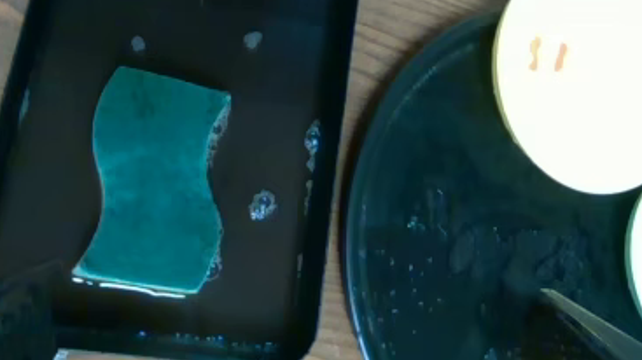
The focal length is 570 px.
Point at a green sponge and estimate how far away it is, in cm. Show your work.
Location: (153, 180)
Endpoints: (143, 292), (171, 79)
Span in the image = √((171 - 143)² + (292 - 79)²) = 215 px
Physical span ≈ 12.1 cm
Depth = focal length · physical span / span in the image = 570 · 12.1 / 215 = 32.1 cm
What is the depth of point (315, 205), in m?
0.358
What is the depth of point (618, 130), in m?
0.437
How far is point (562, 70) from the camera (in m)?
0.428
